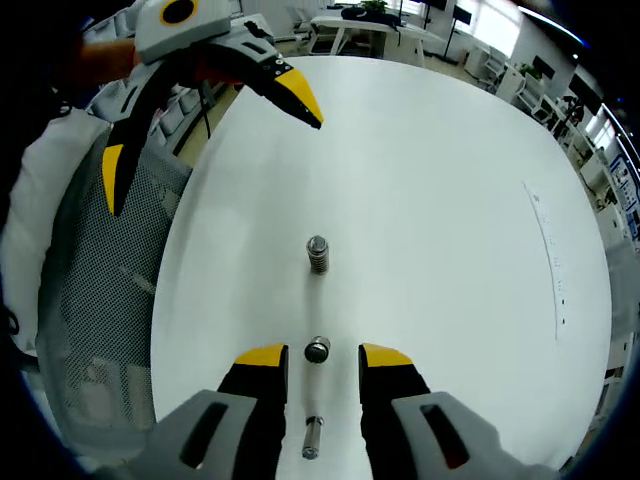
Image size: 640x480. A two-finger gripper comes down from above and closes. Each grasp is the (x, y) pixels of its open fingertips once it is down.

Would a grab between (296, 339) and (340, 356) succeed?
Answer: Yes

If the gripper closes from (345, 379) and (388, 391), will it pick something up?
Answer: No

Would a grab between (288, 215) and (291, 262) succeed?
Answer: No

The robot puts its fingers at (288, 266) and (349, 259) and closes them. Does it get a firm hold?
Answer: Yes

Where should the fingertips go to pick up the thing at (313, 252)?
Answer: [[297, 261], [340, 256]]

